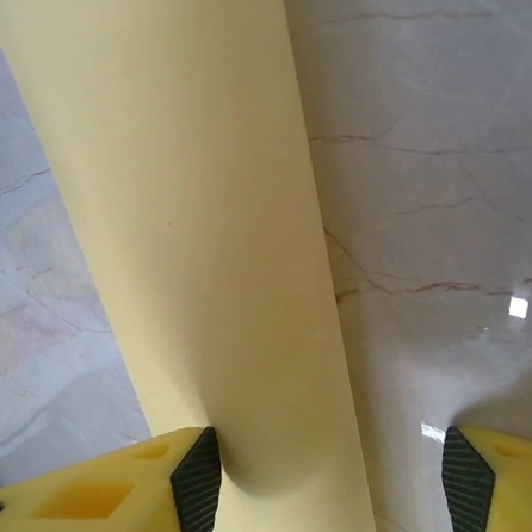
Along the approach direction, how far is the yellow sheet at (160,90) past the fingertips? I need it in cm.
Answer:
1.2 cm
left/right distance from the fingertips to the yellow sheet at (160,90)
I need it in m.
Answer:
0.028 m to the left
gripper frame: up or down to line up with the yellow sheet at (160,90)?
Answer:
up
